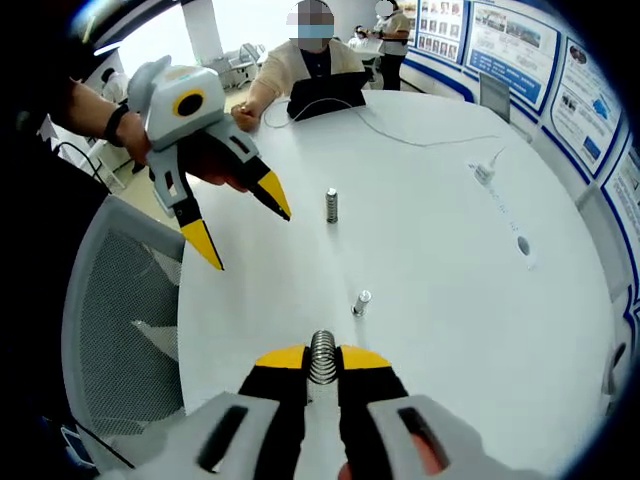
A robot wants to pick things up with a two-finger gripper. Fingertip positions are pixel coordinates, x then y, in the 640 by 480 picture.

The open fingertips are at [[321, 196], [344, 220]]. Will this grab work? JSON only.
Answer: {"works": true}

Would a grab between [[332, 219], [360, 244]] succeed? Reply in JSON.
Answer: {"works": false, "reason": "misses"}

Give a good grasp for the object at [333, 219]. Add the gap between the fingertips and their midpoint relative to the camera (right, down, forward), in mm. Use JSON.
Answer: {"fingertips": [[319, 198], [345, 218]], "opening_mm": 49, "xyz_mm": [10, -52, 275]}

